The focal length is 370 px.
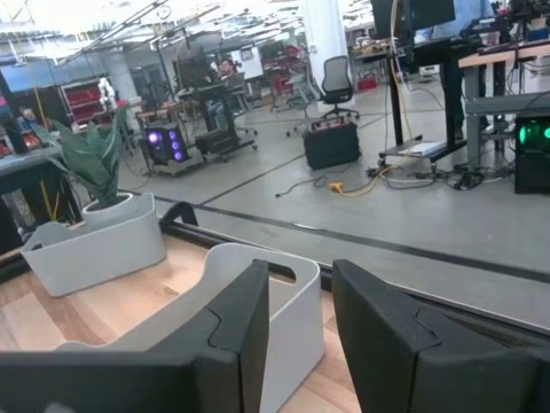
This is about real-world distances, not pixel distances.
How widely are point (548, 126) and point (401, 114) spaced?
4.963 ft

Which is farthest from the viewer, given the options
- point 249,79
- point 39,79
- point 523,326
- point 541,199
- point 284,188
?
point 249,79

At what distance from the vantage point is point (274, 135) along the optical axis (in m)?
5.77

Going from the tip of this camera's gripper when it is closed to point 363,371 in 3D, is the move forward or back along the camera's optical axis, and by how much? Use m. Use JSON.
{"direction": "back", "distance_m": 0.028}

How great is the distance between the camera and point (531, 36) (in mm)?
2399

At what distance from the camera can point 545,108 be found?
2.21m

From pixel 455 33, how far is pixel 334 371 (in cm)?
323.3

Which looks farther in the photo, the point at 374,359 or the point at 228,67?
the point at 228,67

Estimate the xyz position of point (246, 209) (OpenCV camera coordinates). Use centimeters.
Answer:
(-24.6, 2.5, 321.9)

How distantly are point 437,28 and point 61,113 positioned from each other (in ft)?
14.20

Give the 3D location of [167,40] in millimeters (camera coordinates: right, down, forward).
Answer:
(-1483, -2285, 5091)

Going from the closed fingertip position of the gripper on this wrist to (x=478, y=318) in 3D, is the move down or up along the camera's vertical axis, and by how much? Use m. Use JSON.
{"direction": "down", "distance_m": 0.074}

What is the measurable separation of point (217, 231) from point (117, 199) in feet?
7.33

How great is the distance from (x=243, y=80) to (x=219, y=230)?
3084 mm

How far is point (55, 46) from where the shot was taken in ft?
15.43

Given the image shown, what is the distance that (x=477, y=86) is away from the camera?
264.8 cm

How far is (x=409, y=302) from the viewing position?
0.08m

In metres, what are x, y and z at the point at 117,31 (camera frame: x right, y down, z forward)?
(-2.125, -2.353, 4.936)

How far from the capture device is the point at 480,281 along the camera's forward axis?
1681mm

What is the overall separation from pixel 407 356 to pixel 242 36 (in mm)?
5911

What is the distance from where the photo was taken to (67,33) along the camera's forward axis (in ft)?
15.50

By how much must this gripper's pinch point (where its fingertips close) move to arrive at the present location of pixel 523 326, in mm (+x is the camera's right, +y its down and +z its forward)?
(185, 74, 183)

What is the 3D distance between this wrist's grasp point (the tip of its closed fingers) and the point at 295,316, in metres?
0.17

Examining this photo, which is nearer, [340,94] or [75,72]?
[75,72]

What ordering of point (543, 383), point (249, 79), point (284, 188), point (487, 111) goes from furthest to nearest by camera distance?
point (249, 79) > point (284, 188) > point (487, 111) > point (543, 383)

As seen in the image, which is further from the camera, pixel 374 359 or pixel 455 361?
pixel 374 359

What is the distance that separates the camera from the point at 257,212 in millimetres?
3078
